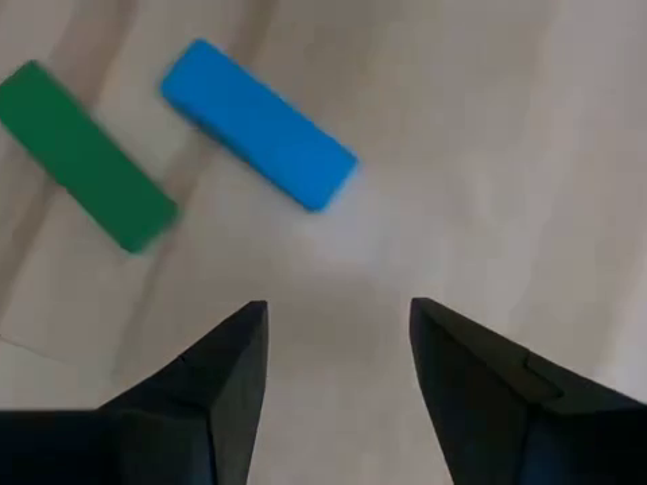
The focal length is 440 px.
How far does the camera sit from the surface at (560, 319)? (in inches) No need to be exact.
8 inches

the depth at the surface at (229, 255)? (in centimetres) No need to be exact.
17 centimetres

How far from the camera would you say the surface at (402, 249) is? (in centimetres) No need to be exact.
18 centimetres

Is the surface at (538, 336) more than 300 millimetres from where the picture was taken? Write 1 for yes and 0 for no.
0

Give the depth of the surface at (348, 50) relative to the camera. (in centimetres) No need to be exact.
18 centimetres

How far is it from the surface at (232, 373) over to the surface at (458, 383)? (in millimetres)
40 millimetres

